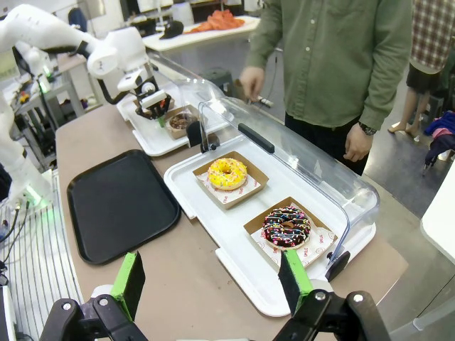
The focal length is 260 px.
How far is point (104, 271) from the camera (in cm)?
47.5
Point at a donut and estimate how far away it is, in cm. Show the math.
Location: (226, 172)
Endpoints: (208, 174), (246, 174)
Apparent size = 246 - 208 = 38 px
Real size: about 8.9 cm
Depth = focal length * real size / apparent size = 260 * 8.9 / 38 = 60.9 cm
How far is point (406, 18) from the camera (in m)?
0.423
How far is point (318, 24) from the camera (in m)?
0.559
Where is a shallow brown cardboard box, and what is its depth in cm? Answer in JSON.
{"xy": [253, 170], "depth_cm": 62.4}
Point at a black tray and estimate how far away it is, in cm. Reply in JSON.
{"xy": [122, 204], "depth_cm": 61.6}
